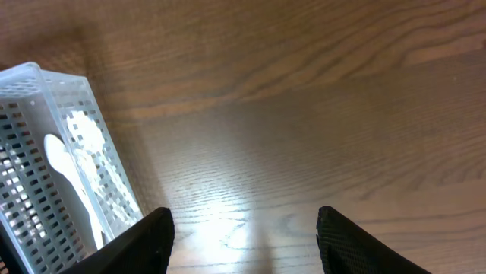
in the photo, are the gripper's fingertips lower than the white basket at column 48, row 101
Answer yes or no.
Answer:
Yes
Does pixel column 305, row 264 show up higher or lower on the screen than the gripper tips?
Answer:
Lower
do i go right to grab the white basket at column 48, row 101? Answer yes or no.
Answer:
No
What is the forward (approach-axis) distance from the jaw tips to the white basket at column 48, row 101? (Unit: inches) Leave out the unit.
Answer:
7.0
